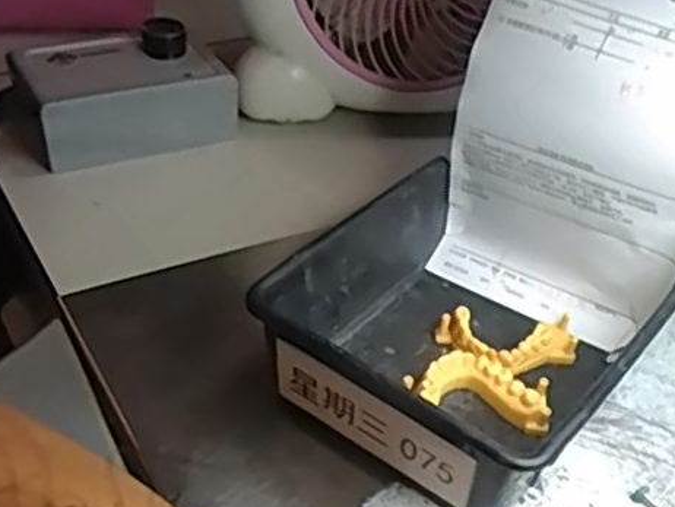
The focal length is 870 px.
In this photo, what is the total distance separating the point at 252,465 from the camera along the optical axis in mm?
409

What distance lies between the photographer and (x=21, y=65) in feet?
1.93

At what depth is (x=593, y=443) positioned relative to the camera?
1.431 ft

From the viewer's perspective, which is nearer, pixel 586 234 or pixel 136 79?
pixel 586 234

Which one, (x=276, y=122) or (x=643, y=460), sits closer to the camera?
(x=643, y=460)

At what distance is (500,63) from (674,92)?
93 millimetres

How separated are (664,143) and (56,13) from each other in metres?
0.50

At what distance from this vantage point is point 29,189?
1.850ft

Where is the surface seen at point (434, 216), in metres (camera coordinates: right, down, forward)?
(0.058, -0.020, 0.520)

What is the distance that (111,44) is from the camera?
0.63m

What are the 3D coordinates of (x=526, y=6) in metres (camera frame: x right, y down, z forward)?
(0.099, -0.125, 0.468)

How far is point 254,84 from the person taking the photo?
634 mm

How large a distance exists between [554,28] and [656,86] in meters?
0.06

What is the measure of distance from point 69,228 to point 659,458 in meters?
0.38

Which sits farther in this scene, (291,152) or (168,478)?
(291,152)

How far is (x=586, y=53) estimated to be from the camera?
450mm

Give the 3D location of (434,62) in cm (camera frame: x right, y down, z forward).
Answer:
(7.4, -13.9, 67.1)

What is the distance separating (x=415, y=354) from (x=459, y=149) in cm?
11.9

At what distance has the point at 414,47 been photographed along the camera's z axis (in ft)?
2.17

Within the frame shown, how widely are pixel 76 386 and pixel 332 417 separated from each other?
0.16 metres

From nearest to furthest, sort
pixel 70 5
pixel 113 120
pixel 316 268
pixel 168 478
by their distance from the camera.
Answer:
pixel 168 478, pixel 316 268, pixel 113 120, pixel 70 5

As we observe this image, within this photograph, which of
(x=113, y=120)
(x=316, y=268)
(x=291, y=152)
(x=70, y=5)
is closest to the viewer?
(x=316, y=268)

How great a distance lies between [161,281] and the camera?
50.9cm
